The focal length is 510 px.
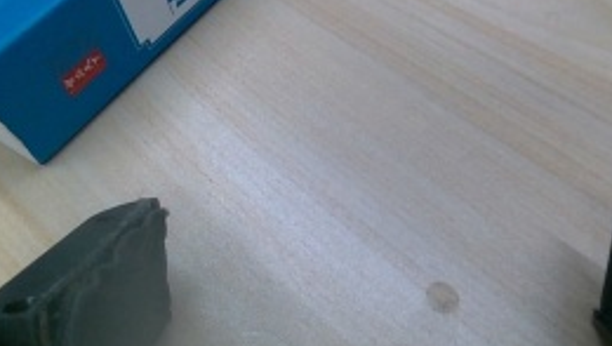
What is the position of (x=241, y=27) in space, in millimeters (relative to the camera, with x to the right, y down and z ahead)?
(-17, -38, 138)

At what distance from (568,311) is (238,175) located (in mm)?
73

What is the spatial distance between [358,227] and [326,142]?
2.2cm

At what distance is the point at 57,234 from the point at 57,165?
0.017m

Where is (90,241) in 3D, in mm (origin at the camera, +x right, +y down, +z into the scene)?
(-30, 10, 72)

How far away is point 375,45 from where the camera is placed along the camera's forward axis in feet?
0.432

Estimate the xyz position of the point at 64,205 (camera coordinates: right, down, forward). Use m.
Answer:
(-0.051, 0.007, 0.113)

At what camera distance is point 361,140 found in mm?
117

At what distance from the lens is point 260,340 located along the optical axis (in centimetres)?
9.5

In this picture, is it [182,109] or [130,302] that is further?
[182,109]

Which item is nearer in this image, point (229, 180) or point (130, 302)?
point (130, 302)

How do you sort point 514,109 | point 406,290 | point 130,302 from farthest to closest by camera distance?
point 514,109
point 406,290
point 130,302

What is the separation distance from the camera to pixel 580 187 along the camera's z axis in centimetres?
10.8

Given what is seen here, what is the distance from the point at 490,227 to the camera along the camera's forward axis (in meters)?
0.104

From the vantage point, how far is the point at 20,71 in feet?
0.338

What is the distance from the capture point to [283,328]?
0.315 ft

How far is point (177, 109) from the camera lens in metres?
0.124

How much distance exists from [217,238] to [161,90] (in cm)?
4.3

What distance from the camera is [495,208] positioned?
0.106m

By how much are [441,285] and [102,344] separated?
0.061 meters

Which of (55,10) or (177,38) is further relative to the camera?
(177,38)

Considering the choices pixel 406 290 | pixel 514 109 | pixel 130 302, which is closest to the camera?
pixel 130 302
